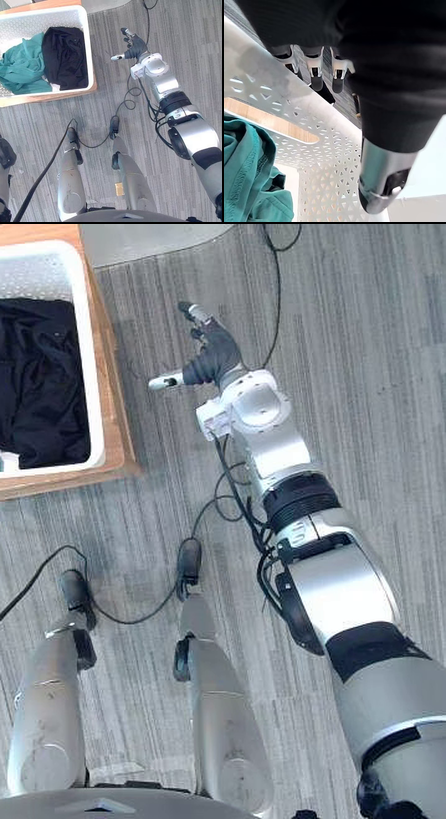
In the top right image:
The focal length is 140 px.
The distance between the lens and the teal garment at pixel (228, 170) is 133 mm.
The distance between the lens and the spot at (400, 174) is 74 mm.
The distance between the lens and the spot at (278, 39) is 68 mm.
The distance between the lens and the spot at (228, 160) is 137 mm.
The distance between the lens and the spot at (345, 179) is 235 mm.
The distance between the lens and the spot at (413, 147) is 65 mm.
